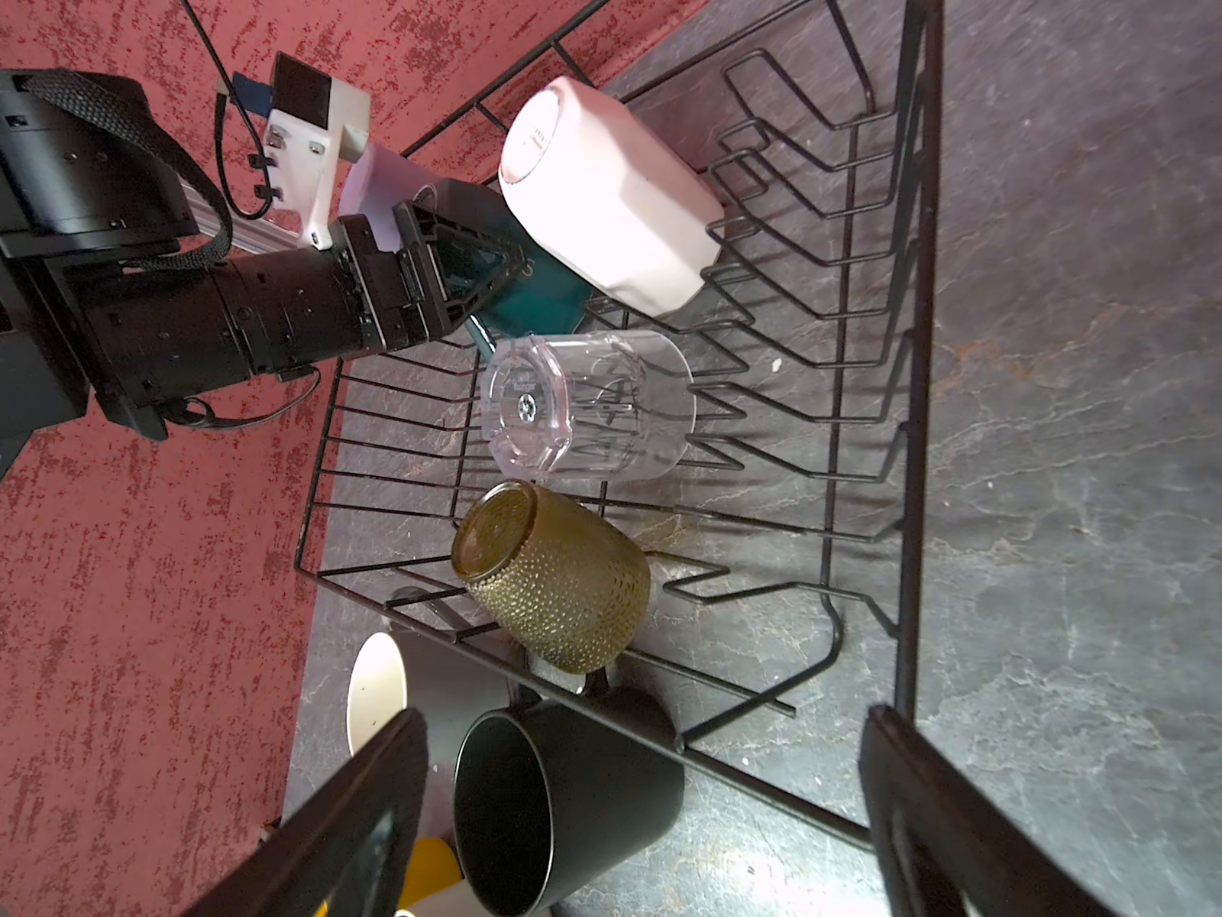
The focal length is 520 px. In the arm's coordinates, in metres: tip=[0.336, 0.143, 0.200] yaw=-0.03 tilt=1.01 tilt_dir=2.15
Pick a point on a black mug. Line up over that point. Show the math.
Black mug: pixel (565, 794)
Where the gripper would land: (913, 666)
Error right in the image ~ -0.128 m
Error up in the image ~ -0.051 m
Image right, in the arm's axes = (cos(yaw), sin(yaw)) = (cos(-0.03), sin(-0.03)) = (1.000, -0.030)
Image up, in the arm's axes = (-sin(yaw), cos(yaw)) = (0.030, 1.000)
Move = error right * image right + error up * image up = -0.128 * (1.000, -0.030) + (-0.051) * (0.030, 1.000) = (-0.130, -0.047) m
Target = tip + move = (0.336, 0.143) + (-0.130, -0.047) = (0.206, 0.096) m
Distance to move = sqrt((-0.130)**2 + (-0.047)**2) = 0.138 m
Lined up before the move (within 0.02 m)? 0.138 >= 0.02, so no
